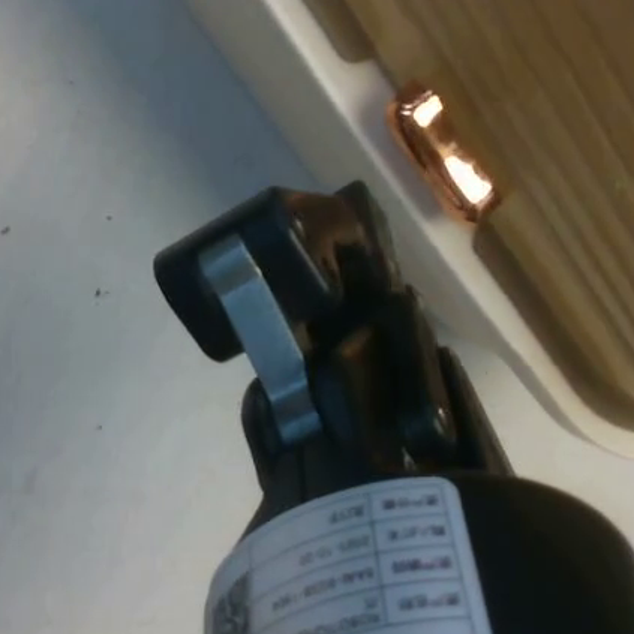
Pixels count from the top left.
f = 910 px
the small copper handle seen at column 439, row 153 size along longest axis	1.6 inches
